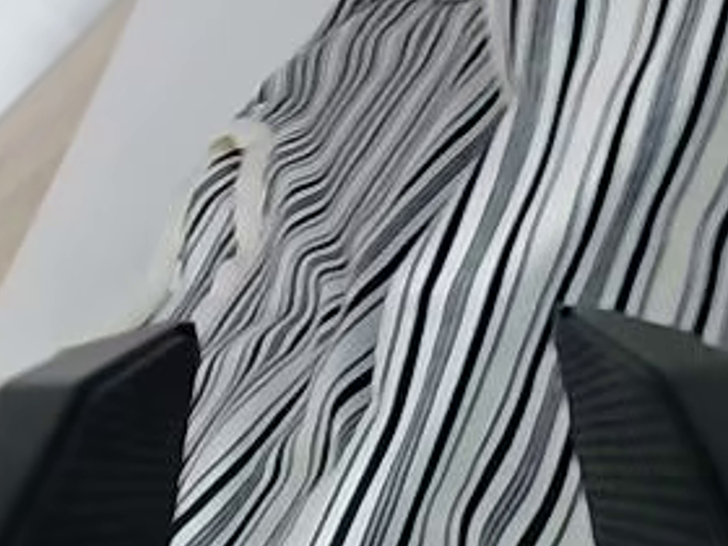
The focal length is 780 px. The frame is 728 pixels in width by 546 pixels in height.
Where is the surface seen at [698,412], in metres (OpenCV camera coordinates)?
(0.029, 0.012, 0.070)

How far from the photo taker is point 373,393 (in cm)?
22.7

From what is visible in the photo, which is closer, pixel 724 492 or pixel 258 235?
pixel 724 492

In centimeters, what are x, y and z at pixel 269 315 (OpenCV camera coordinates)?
(-3.7, 1.7, 30.0)

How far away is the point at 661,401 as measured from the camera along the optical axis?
7.2cm

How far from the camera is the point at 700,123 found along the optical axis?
0.656 ft

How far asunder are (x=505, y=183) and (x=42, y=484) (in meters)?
0.186

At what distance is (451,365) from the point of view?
21.0cm

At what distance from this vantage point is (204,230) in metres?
0.381

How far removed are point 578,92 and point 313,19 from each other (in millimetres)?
257

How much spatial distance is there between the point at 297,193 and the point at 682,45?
0.561 feet

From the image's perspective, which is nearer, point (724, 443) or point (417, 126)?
point (724, 443)

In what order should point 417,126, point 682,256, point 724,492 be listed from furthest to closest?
point 417,126
point 682,256
point 724,492

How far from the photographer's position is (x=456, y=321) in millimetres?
216

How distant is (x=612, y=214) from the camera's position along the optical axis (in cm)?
20.3

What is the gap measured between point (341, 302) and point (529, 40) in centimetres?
10.4

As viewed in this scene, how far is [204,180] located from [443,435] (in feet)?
0.829

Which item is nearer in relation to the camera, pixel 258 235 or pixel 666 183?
pixel 666 183

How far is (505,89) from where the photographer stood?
10.19 inches

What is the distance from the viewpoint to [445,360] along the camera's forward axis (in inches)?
8.34

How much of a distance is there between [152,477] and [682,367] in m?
0.054

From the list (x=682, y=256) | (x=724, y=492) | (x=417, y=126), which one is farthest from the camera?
(x=417, y=126)

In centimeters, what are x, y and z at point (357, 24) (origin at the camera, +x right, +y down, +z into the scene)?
(-0.4, -12.3, 39.6)
